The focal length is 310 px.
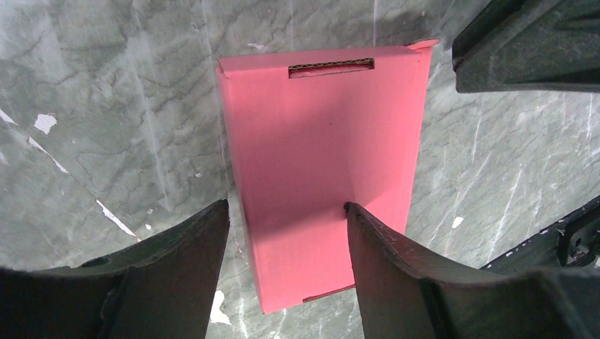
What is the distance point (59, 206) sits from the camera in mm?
131

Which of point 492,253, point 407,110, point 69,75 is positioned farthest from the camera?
point 492,253

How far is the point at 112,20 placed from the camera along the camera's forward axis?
108 mm

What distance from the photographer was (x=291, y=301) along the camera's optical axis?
166mm

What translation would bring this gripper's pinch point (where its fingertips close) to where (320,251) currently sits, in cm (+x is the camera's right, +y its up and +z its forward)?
(1.7, -2.3, 0.6)

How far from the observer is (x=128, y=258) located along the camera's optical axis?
80mm

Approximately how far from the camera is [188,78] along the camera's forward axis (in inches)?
4.88

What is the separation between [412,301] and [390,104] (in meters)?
0.087

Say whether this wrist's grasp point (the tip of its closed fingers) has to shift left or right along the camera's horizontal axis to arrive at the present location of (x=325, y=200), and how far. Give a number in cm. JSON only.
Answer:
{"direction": "right", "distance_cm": 1.8}

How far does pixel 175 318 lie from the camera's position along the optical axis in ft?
0.286

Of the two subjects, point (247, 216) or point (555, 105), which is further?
point (555, 105)

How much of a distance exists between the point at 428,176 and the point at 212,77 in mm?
141

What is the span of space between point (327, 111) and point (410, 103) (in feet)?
0.127

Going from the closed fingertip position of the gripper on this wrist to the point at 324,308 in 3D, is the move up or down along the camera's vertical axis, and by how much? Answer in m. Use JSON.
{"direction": "down", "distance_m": 0.082}

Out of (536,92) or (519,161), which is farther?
(519,161)

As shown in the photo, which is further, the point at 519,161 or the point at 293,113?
the point at 519,161

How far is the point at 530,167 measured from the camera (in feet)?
0.726

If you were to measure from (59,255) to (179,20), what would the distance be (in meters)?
0.120

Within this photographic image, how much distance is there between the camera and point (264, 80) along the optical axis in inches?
4.27

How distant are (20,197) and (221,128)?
0.086 metres

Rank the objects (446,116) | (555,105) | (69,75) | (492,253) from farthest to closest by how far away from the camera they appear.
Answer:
(492,253) → (555,105) → (446,116) → (69,75)

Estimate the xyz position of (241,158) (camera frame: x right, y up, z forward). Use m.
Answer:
(-0.023, 0.005, 0.120)

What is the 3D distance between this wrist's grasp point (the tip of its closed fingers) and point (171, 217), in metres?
0.057

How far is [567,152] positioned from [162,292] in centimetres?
28.3

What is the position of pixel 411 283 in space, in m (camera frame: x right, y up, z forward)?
(0.024, -0.024, 0.065)

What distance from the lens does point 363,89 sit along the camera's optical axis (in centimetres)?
12.2

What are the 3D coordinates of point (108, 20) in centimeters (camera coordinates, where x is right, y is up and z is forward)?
(-6.8, 5.4, 10.7)
